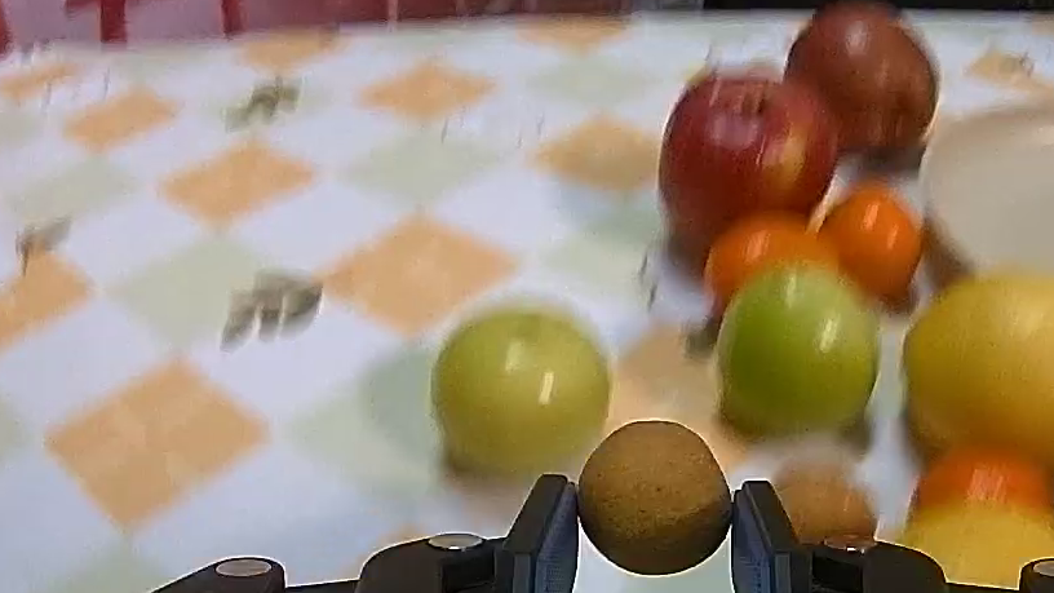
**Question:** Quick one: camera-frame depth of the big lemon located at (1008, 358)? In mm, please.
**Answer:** roughly 233 mm

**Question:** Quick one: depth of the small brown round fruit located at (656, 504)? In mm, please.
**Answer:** roughly 145 mm

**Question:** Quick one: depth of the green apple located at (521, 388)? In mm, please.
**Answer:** roughly 234 mm

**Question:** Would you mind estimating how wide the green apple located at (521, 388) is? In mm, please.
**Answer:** roughly 45 mm

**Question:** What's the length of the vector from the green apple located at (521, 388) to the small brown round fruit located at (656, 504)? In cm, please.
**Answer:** roughly 9.4 cm

